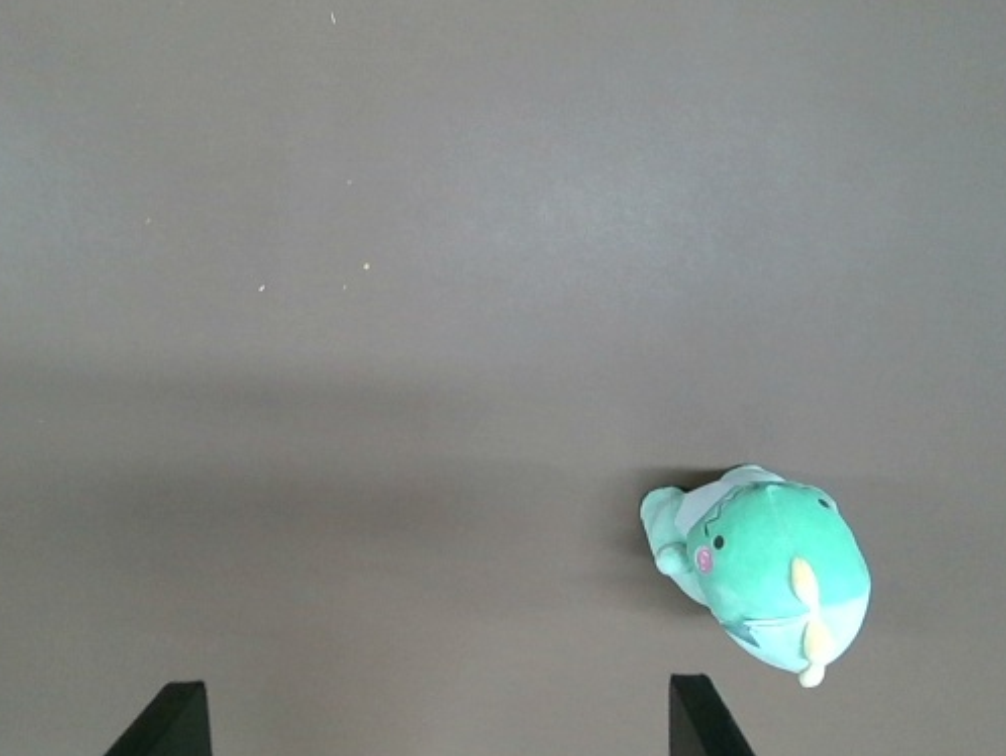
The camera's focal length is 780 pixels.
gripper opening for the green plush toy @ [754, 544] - 10 cm
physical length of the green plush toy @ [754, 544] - 15 cm
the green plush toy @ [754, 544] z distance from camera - 45 cm
